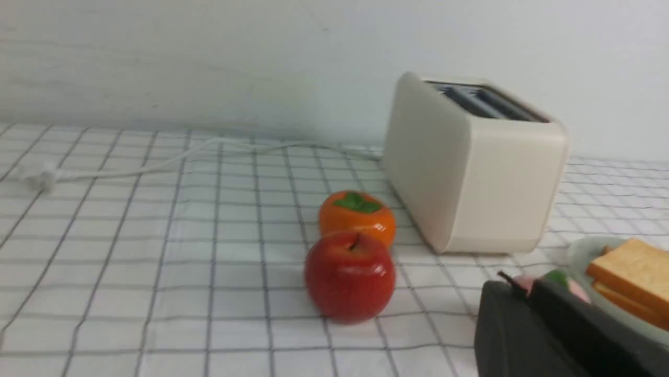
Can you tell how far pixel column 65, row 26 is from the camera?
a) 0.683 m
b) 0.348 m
a
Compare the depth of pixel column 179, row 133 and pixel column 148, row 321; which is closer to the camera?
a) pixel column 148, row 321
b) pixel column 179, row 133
a
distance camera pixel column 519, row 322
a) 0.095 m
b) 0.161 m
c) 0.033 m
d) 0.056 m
a
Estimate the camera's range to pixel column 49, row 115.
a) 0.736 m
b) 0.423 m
a
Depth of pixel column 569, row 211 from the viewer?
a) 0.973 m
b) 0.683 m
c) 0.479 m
b
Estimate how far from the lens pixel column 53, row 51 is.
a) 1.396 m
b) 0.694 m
b
